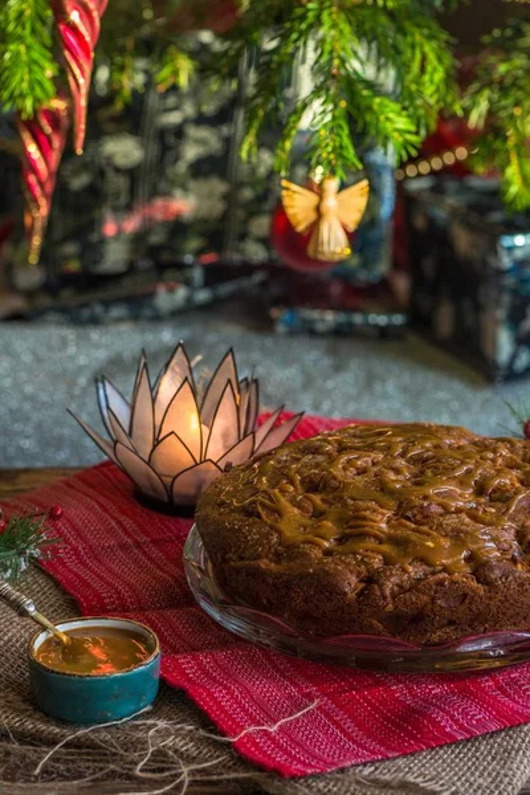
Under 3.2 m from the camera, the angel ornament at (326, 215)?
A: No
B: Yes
B
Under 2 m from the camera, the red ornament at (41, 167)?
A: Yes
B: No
A
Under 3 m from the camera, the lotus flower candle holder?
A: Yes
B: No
A
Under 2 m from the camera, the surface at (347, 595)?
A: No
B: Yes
B
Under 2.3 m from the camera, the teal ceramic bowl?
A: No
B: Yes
B
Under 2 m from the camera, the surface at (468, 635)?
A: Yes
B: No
A
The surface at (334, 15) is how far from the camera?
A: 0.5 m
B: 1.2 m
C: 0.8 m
B
